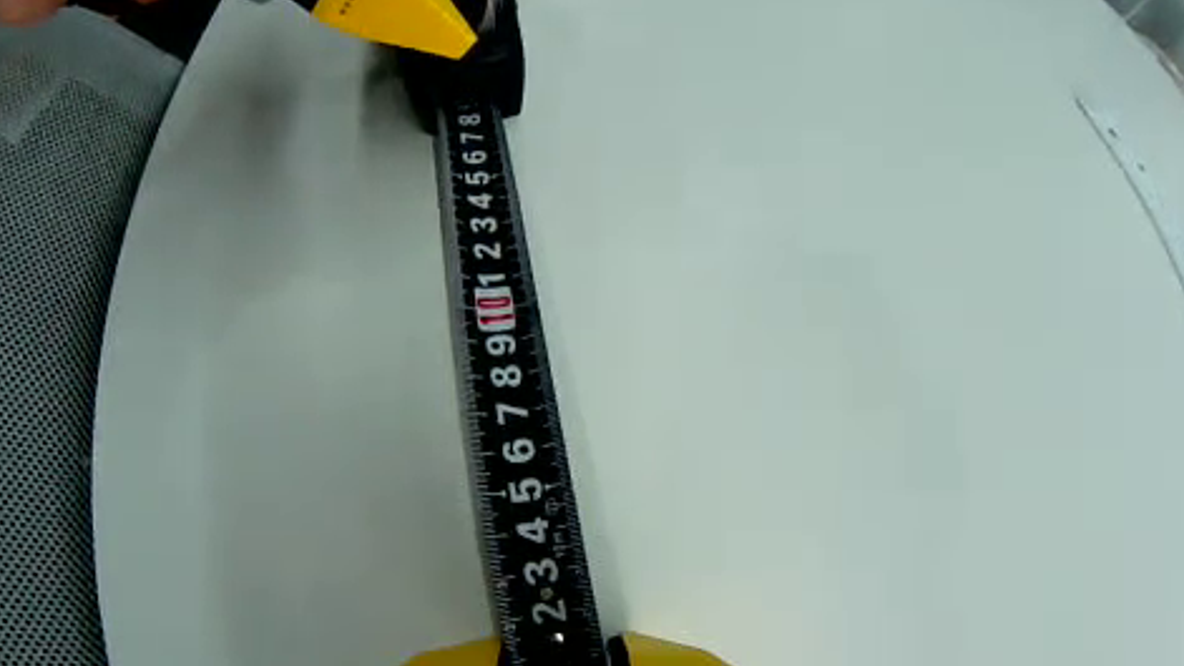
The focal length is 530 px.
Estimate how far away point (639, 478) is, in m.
0.14
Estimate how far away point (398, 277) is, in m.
0.16
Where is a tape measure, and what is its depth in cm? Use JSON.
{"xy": [529, 534], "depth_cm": 12.1}
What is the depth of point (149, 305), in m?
0.17
